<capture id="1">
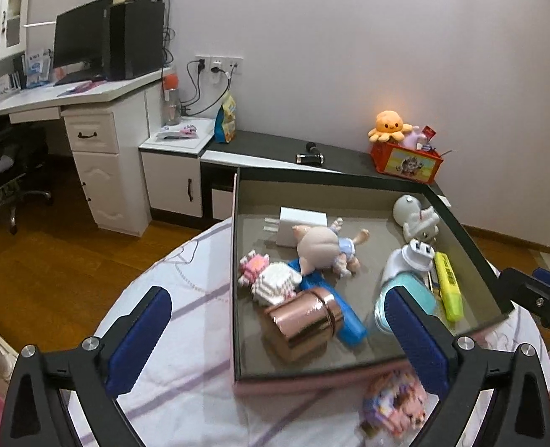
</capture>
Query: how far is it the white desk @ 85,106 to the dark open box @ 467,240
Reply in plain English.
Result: Roughly 1198 mm in a straight line.
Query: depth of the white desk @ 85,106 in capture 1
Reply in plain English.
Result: Looks like 736 mm.
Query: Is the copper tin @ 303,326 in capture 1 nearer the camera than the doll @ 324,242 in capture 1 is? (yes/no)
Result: Yes.
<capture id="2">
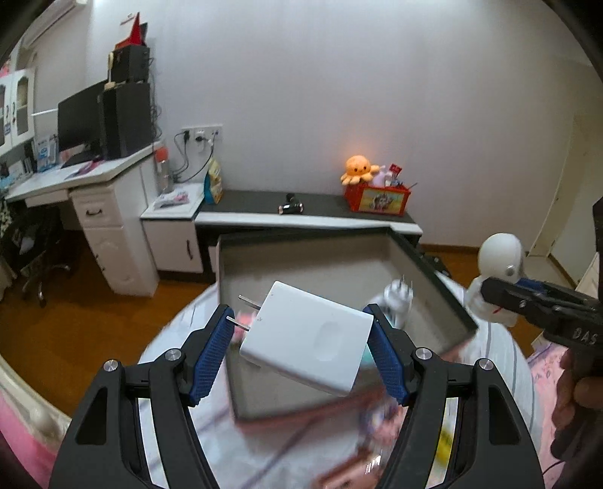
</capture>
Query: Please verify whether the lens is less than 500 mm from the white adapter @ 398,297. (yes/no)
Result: Yes.
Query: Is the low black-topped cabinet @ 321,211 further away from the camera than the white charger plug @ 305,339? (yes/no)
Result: Yes.
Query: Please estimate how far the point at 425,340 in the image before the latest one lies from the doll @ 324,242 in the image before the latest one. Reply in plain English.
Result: roughly 162 mm
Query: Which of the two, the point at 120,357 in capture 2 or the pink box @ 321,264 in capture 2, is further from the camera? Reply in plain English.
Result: The more distant is the point at 120,357 in capture 2.
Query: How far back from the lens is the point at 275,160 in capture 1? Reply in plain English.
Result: 1096 mm or so.
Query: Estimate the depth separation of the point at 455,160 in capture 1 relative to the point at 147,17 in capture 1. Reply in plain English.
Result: by 488 mm
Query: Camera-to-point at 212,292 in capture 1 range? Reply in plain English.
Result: I'd estimate 234 mm.
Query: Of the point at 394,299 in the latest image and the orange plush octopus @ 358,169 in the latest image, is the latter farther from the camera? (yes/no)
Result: Yes.
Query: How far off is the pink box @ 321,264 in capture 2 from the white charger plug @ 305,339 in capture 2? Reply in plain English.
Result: Just about 276 mm.
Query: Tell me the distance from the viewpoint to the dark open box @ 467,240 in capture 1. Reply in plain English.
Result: I'd say 260 mm.
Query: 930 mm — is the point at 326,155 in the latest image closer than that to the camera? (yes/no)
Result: No.
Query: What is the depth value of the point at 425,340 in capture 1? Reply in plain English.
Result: Depth: 72 mm.
